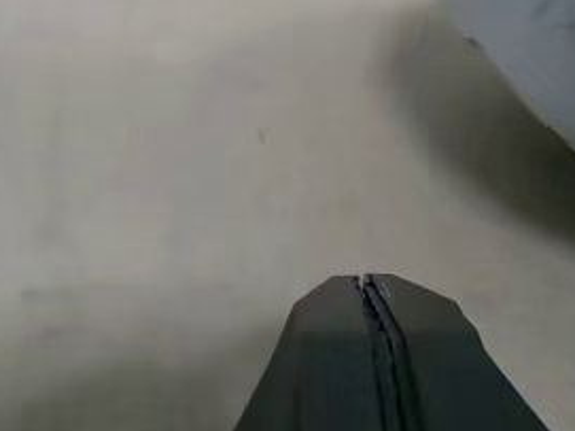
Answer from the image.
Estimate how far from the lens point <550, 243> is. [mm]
~138 millimeters
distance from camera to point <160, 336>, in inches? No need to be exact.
~5 inches
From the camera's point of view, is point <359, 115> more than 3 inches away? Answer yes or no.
yes
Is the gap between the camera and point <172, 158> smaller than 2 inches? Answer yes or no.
no
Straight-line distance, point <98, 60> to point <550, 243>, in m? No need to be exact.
~0.09 meters
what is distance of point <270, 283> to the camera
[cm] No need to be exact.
~13 centimeters
